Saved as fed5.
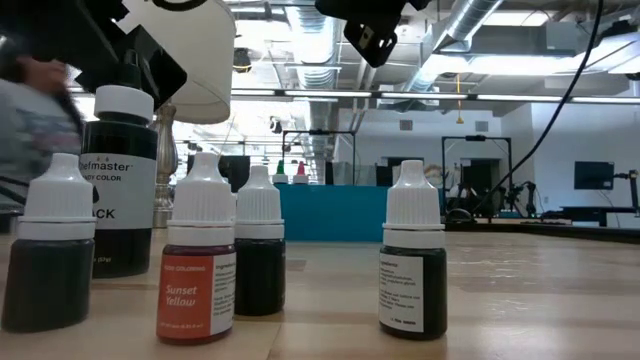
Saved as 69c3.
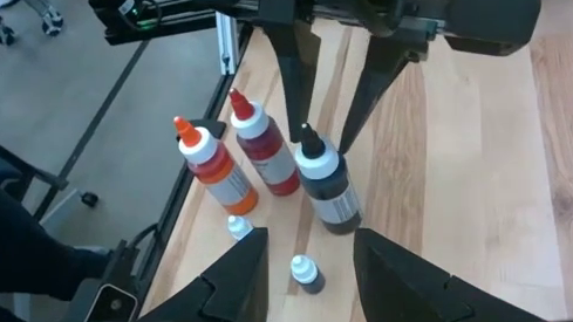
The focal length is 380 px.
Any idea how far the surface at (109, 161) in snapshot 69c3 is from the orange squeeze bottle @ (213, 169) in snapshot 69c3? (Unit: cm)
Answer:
Approx. 173.1 cm.
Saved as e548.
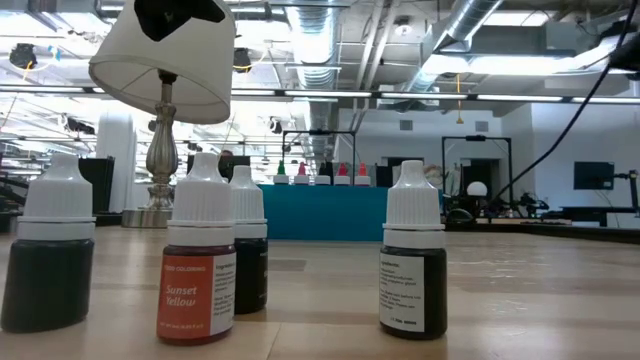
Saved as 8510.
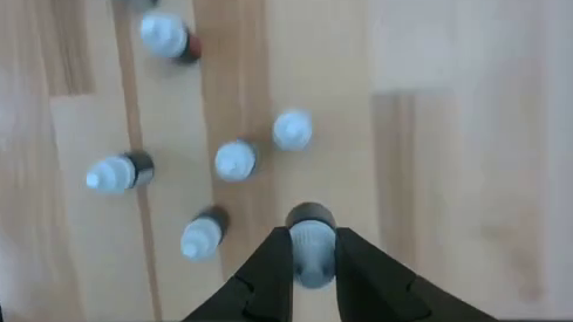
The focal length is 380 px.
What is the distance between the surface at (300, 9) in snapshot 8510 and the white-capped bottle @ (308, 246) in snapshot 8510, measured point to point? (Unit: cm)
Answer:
Approx. 14.1 cm.
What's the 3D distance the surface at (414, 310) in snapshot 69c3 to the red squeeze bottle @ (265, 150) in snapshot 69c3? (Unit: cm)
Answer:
Approx. 24.3 cm.
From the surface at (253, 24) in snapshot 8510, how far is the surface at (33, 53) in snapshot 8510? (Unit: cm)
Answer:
Approx. 12.5 cm.
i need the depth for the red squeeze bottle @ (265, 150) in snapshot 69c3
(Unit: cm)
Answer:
Approx. 30.6 cm.
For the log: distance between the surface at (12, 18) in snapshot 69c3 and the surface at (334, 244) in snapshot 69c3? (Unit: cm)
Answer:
Approx. 434.7 cm.
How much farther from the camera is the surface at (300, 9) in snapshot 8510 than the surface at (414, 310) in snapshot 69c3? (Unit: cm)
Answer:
13.1 cm.
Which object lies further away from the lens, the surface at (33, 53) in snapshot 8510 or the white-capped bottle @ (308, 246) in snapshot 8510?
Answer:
The surface at (33, 53) in snapshot 8510.
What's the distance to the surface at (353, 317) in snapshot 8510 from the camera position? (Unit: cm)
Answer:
Approx. 8.4 cm.
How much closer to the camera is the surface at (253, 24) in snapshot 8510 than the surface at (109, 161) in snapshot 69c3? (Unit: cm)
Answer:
163.1 cm.
